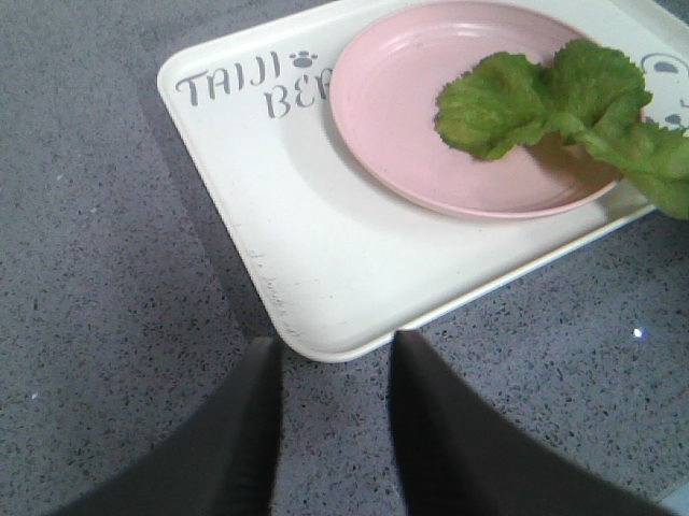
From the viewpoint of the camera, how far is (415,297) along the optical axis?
11.66 inches

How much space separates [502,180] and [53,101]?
1.028 ft

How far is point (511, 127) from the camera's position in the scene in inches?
13.74

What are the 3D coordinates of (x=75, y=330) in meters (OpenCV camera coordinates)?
(-0.135, 0.052, 0.283)

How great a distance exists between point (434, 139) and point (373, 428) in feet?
0.641

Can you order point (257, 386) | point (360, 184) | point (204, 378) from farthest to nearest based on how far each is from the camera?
point (360, 184) > point (204, 378) > point (257, 386)

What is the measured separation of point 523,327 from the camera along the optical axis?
27.5 centimetres

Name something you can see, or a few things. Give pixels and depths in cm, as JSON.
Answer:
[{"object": "leaf", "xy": [560, 102], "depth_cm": 34.8}, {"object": "tray", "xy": [303, 247], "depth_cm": 32.1}]

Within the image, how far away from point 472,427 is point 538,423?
0.648 ft

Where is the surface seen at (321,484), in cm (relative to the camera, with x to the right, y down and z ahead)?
(-0.4, 11.0, 23.4)

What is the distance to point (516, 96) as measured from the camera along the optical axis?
35.9 cm

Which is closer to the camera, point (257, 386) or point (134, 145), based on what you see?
point (257, 386)

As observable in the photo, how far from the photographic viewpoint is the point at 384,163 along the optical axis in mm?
338

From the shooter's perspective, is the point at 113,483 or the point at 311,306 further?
the point at 311,306

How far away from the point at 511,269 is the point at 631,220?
7.6 cm

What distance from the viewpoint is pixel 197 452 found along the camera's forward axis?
0.236ft

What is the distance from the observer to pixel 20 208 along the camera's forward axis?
327mm

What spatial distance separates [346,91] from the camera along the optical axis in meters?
0.372
